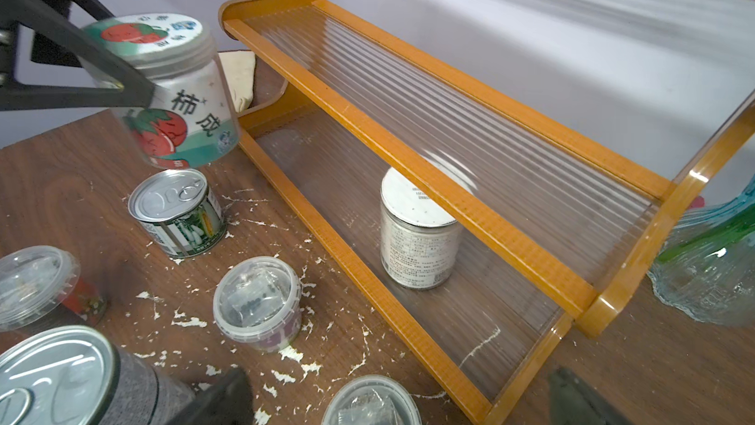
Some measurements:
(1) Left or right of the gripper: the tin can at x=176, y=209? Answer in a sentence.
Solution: From the hand's current position, the tin can at x=176, y=209 is to the left.
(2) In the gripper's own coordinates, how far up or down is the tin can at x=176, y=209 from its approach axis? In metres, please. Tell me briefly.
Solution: The gripper should go 0.056m down.
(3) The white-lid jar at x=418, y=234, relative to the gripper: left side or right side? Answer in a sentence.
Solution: To reach the white-lid jar at x=418, y=234, the hand has to go right.
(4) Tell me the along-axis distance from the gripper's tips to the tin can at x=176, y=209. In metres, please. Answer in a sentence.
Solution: The gripper's remaining advance to be level with the tin can at x=176, y=209 is 0.226m.
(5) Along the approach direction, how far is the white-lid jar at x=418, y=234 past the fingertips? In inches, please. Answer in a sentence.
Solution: Along the tool axis, the white-lid jar at x=418, y=234 sits beyond the tool tip by 6.5in.
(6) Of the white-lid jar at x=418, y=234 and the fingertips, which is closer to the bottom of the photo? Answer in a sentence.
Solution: The fingertips are closer to the bottom edge than the white-lid jar at x=418, y=234.
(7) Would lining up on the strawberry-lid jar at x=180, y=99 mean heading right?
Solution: No
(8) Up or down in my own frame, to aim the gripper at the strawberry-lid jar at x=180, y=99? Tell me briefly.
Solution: The gripper should go up.
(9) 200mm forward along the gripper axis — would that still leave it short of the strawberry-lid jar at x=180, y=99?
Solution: No
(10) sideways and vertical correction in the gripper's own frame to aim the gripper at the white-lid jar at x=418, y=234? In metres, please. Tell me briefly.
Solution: Move 0.017m right and 0.046m down.
